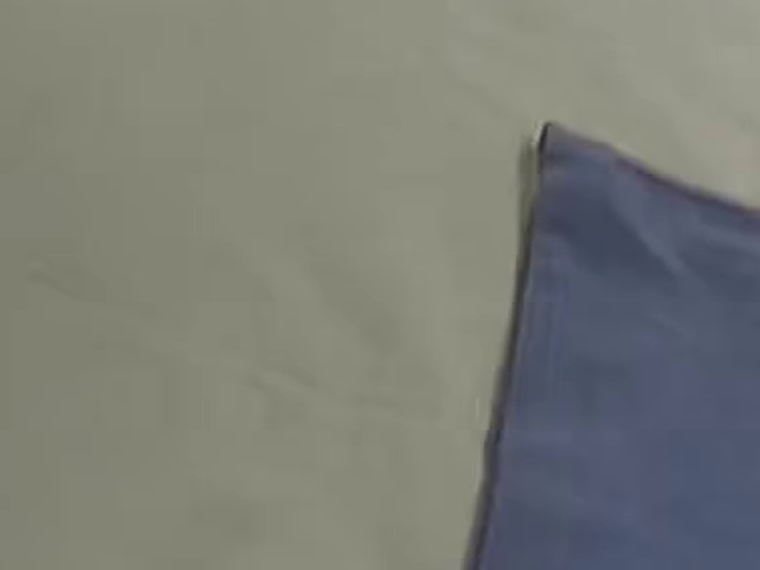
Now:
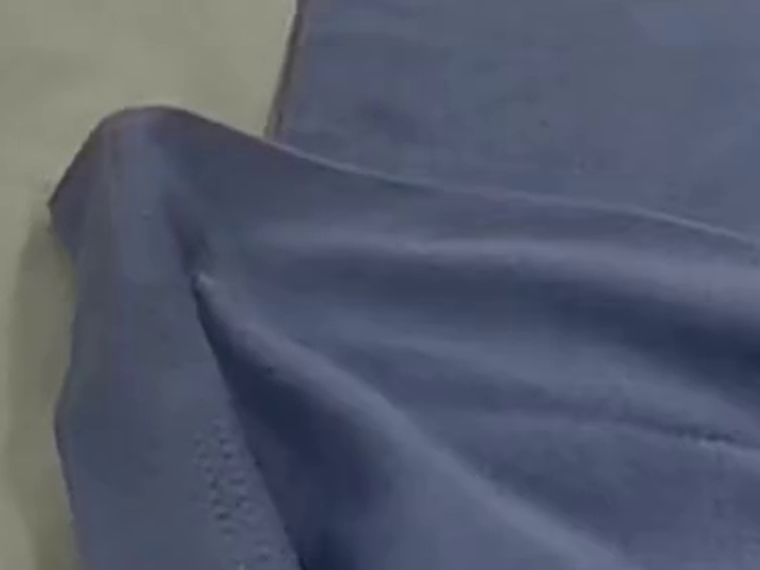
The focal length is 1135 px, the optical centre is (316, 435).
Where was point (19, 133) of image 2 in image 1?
out of view
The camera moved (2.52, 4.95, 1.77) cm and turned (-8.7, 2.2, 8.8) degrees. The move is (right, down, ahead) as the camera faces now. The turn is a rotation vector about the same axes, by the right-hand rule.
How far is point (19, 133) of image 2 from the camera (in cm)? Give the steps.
Match in image 1: out of view, so can't triangulate
Depth ≈ 17.2 cm
